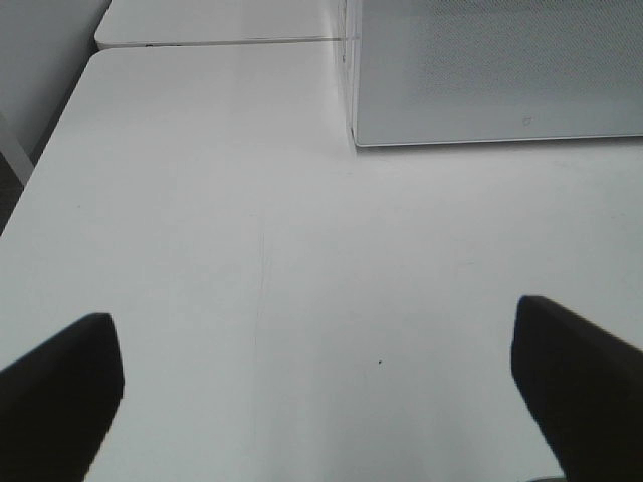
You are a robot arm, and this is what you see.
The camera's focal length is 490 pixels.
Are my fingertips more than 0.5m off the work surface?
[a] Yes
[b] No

b

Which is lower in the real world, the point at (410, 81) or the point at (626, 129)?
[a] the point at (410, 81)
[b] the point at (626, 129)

b

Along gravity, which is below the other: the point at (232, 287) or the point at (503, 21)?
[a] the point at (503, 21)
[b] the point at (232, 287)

b

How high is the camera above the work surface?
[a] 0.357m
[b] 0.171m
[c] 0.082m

a

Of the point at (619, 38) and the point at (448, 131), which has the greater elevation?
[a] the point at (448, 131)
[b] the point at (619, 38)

b

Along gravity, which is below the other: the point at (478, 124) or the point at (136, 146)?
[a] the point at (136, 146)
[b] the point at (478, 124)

a

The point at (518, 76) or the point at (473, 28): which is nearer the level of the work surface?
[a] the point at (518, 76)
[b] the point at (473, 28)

a

